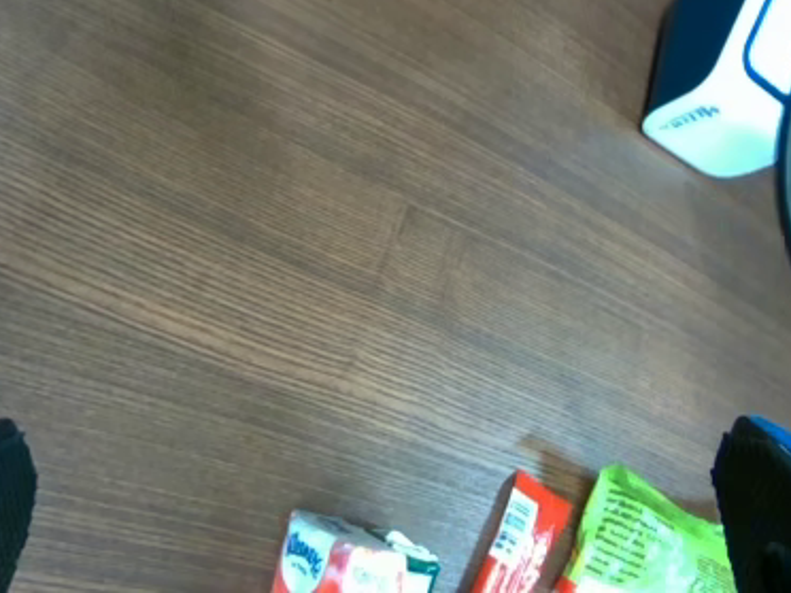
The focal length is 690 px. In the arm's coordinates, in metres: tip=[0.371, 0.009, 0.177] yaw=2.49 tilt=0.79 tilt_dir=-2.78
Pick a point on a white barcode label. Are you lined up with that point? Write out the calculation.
White barcode label: pixel (519, 511)
Spot straight below the gripper: (133, 384)
Gap right in the image ≈ 0.184 m
Gap up in the image ≈ -0.063 m
Image right, in the arm's axes = (cos(yaw), sin(yaw)) = (cos(2.49), sin(2.49)) = (-0.795, 0.606)
Image up, in the arm's axes = (-sin(yaw), cos(yaw)) = (-0.606, -0.795)
Move = gap right × image right + gap up × image up = 0.184 × (-0.795, 0.606) + (-0.063) × (-0.606, -0.795) = (-0.108, 0.162) m
New position = tip + move = (0.371, 0.009) + (-0.108, 0.162) = (0.263, 0.171) m
Length of the move = √((-0.108)² + 0.162²) = 0.195 m
Lined up (within 0.02 m)? 0.195 ≥ 0.02, so no
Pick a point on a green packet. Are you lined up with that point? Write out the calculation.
Green packet: pixel (647, 549)
Spot straight below the gripper: (133, 384)
Gap right in the image ≈ 0.248 m
Gap up in the image ≈ -0.085 m
Image right, in the arm's axes = (cos(yaw), sin(yaw)) = (cos(2.49), sin(2.49)) = (-0.795, 0.606)
Image up, in the arm's axes = (-sin(yaw), cos(yaw)) = (-0.606, -0.795)
Move = gap right × image right + gap up × image up = 0.248 × (-0.795, 0.606) + (-0.085) × (-0.606, -0.795) = (-0.146, 0.218) m
New position = tip + move = (0.371, 0.009) + (-0.146, 0.218) = (0.225, 0.227) m
Length of the move = √((-0.146)² + 0.218²) = 0.262 m
Lined up (within 0.02 m)? 0.262 ≥ 0.02, so no
